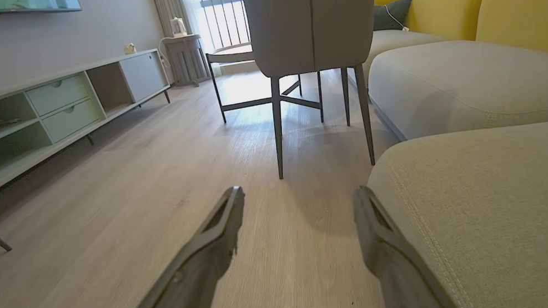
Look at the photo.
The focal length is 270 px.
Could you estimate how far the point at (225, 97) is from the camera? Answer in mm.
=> The point at (225, 97) sits about 2694 millimetres away.
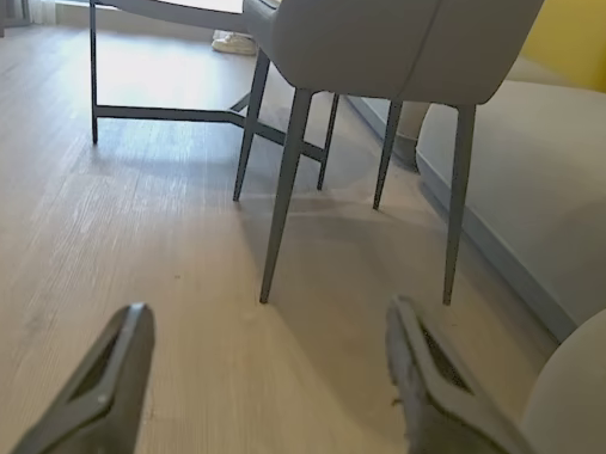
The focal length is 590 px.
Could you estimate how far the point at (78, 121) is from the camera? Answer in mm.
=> The point at (78, 121) sits about 1987 millimetres away.
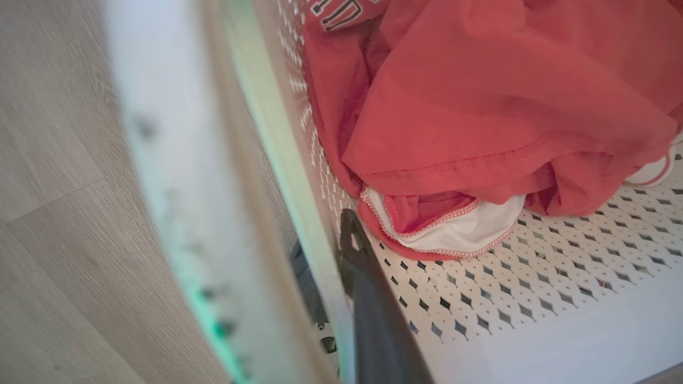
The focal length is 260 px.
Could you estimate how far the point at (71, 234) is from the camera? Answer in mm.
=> The point at (71, 234) sits about 380 millimetres away.
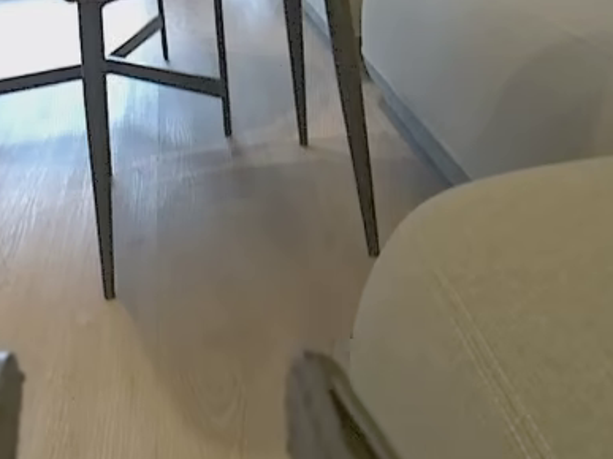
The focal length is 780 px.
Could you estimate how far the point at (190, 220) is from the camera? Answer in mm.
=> The point at (190, 220) sits about 1293 millimetres away.
